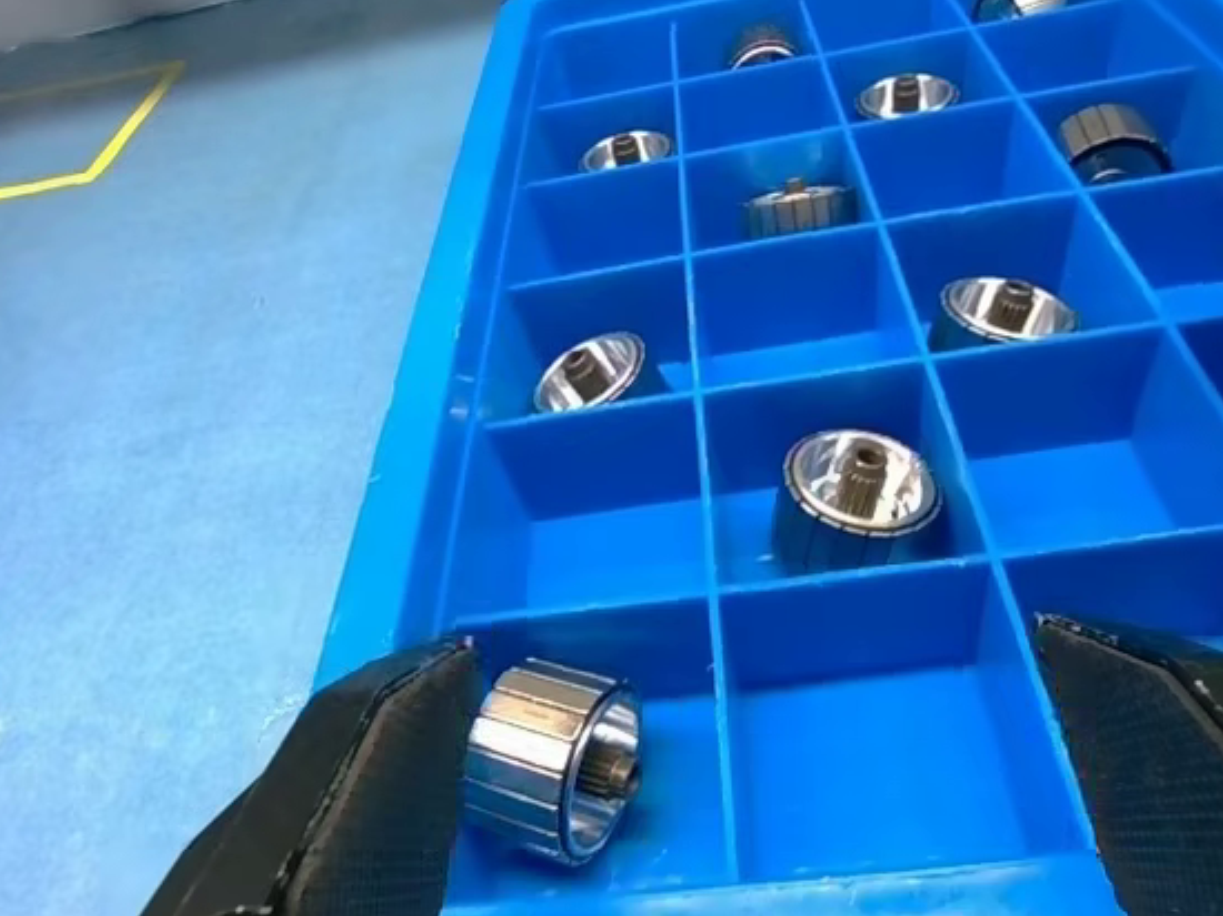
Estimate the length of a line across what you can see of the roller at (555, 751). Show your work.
Physical span ≈ 3.3 cm
Edge pixels: (530, 852), (575, 671)
Span in pixels = √((575 − 530)² + (852 − 671)²) = 187 px
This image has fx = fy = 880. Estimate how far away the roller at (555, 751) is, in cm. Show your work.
Depth = focal length × physical span ÷ span in pixels = 880 × 3.3 ÷ 187 = 15.5 cm
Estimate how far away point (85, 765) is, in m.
0.22
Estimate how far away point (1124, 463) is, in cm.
20.8
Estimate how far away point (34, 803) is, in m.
0.21
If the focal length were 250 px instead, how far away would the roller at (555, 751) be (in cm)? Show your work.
Depth = focal length × physical span ÷ span in pixels = 250 × 3.3 ÷ 187 = 4.4 cm
